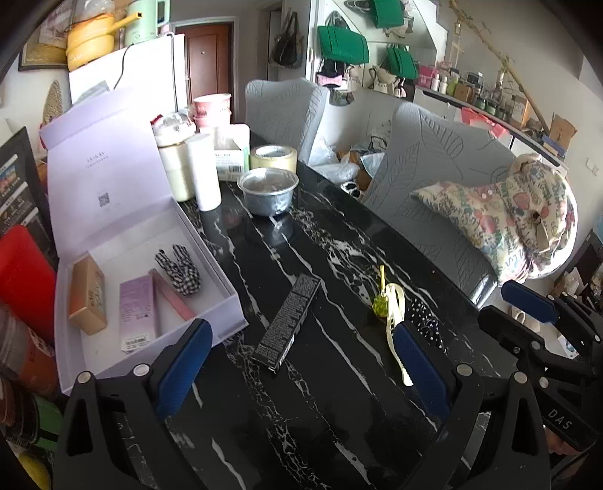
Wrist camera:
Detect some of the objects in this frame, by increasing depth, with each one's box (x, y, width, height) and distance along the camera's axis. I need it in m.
1. black rectangular box: [251, 274, 69, 99]; 0.202 m
2. purple small box: [119, 274, 38, 80]; 0.204 m
3. black polka dot scrunchie: [406, 300, 38, 50]; 0.230 m
4. checkered scrunchie: [155, 245, 46, 51]; 0.236 m
5. pink tube: [149, 268, 47, 53]; 0.247 m
6. white cylindrical bottle: [186, 133, 35, 78]; 0.303 m
7. metal bowl: [237, 167, 62, 50]; 0.404 m
8. tape roll: [249, 145, 48, 28]; 0.434 m
9. gray chair: [363, 103, 151, 203]; 0.439 m
10. gray chair: [246, 78, 83, 85]; 0.605 m
11. tan cardboard box: [454, 83, 19, 20]; 0.923 m

